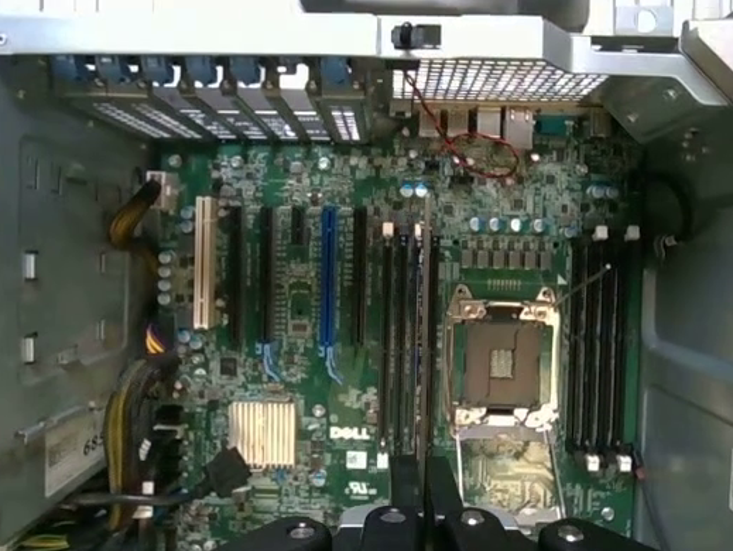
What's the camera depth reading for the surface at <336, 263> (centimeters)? That's 37.2cm.
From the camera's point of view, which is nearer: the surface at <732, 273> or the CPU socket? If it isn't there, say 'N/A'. The surface at <732, 273> is closer to the camera.
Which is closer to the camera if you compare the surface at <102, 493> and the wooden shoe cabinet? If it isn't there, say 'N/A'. N/A
